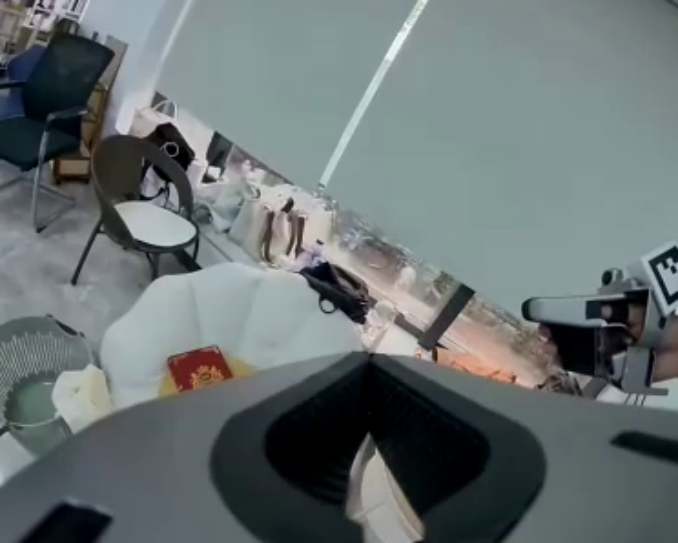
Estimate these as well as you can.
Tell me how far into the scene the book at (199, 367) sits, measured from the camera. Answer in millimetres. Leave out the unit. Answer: 843
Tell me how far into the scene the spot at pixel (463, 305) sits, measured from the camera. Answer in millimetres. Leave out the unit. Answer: 1180
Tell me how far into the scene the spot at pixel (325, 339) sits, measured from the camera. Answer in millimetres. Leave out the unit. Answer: 967
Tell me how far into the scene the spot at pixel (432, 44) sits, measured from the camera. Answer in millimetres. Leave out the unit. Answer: 893
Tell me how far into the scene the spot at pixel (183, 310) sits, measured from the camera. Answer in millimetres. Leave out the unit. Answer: 907
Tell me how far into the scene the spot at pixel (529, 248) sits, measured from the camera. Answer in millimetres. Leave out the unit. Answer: 963
